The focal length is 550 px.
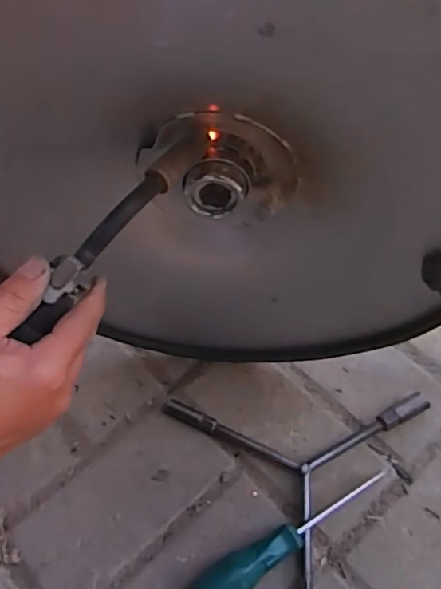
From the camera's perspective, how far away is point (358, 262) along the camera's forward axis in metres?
0.430

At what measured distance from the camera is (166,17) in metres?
0.312

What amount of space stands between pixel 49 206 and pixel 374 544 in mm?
375

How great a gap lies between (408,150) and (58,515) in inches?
15.43

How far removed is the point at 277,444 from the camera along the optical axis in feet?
1.637

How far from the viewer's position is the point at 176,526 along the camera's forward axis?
458mm

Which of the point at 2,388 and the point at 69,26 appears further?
the point at 69,26

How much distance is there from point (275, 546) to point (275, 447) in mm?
93

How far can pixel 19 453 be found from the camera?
1.606 feet

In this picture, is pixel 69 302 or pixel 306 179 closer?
pixel 69 302

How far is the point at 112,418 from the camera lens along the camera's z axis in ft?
1.675

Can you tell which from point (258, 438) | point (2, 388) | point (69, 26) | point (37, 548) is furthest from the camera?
point (258, 438)

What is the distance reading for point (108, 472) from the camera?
482 millimetres

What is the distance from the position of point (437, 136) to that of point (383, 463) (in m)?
0.296

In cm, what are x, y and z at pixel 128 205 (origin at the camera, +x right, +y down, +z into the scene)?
(-5.6, -5.3, 32.8)

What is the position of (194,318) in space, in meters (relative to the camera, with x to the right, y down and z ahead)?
(-0.026, 0.024, 0.522)

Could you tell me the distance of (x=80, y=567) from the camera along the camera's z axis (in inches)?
17.19

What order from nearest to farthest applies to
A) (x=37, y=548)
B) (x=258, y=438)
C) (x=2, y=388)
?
(x=2, y=388), (x=37, y=548), (x=258, y=438)

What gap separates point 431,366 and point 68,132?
1.314 feet

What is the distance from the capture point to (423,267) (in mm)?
394

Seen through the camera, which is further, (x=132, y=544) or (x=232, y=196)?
(x=132, y=544)

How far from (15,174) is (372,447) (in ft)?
1.239

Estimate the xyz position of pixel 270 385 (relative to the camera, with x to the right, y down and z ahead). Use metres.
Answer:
(0.046, 0.088, 0.535)
